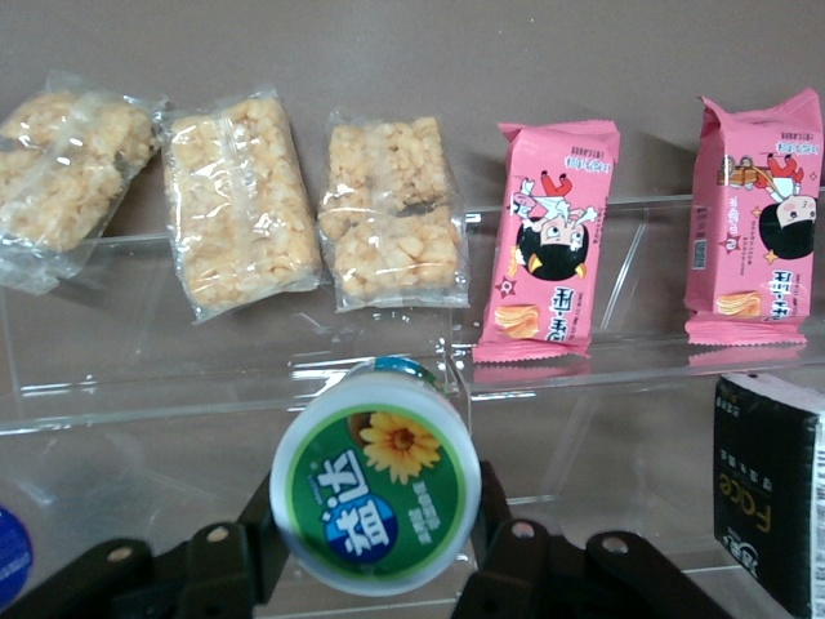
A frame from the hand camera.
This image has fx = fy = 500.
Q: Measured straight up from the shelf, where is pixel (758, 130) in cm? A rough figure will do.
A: 7
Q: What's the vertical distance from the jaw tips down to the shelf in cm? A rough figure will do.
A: 14
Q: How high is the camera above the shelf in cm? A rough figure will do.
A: 29
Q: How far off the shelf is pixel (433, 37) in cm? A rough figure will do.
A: 0
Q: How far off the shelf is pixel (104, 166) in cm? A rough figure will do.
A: 3
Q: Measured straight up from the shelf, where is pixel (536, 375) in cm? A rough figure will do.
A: 6
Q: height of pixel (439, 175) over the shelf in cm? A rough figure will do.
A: 4
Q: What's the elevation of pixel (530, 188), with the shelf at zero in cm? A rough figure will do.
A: 7
